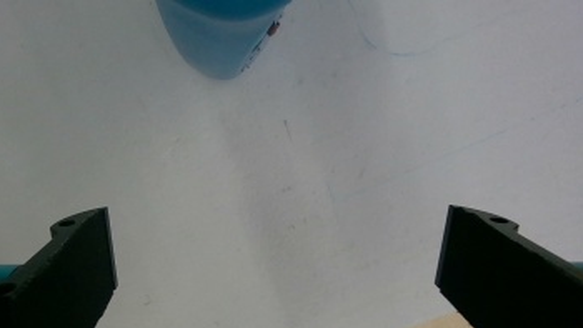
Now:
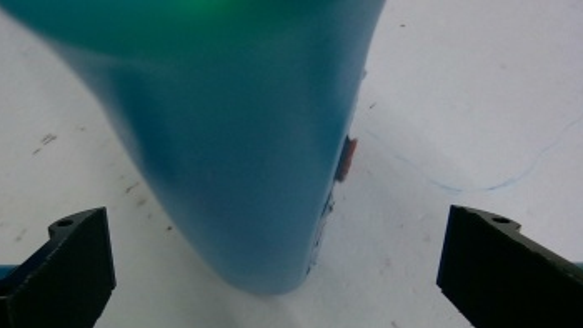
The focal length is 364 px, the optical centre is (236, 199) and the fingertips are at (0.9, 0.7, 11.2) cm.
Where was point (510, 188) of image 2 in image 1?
[407, 59]
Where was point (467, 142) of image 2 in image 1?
[403, 9]
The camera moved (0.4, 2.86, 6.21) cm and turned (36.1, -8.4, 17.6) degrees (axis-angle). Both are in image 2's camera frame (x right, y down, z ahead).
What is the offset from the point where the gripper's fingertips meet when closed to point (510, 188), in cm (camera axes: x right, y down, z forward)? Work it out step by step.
In image 1: (407, 59)
Lens distortion: small
Without the rotation = (407, 59) rotated by (-36.1, 8.4, -17.6) degrees = (445, 238)
Disparity in x = 445 − 510 = -65 px
Pixels from centre = 445 − 236 = 209 px
Depth = (focal length × move right − pixels from centre × move ahead) / disparity = (364 × 0.4 − 209 × 6.21) / (-65) = (145.6 − 1297.89) / (-65) = -1152.29 / (-65) = 17.7 cm
Right of the camera ≈ 13.5 cm
Down from the camera ≈ -0.5 cm
From the fingertips = (right, down, depth) − fingertips = (13.5, -0.5, 17.7) − (0.9, 0.7, 11.2) = (12.6, -1.2, 6.5) cm
If I closed now, would that point be between the fingertips? no
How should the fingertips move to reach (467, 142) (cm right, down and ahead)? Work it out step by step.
In image 1: (403, 9)
Lens distortion: small
Without the rotation = (403, 9) rotated by (-36.1, 8.4, -17.6) degrees = (415, 201)
Disparity in y = 201 − 142 = 59 px
Pixels from centre = 201 − 199 = 2 px
Depth = (focal length × move down − pixels from centre × move ahead) / disparity = (364 × 2.86 − 2 × 6.21) / 59 = (1041.04 − 12.42) / 59 = 1028.62 / 59 = 17.4 cm
Right of the camera = (x − centre x) × depth / focal length = (467 − 236) × 17.4 / 364 = 11.0 cm
Down from the camera = (y − centre y) × depth / focal length = (142 − 199) × 17.4 / 364 = -2.7 cm
From the fingertips = (right, down, depth) − fingertips = (11.0, -2.7, 17.4) − (0.9, 0.7, 11.2) = (10.1, -3.4, 6.2) cm
If I closed now, would that point be between the fingertips? no
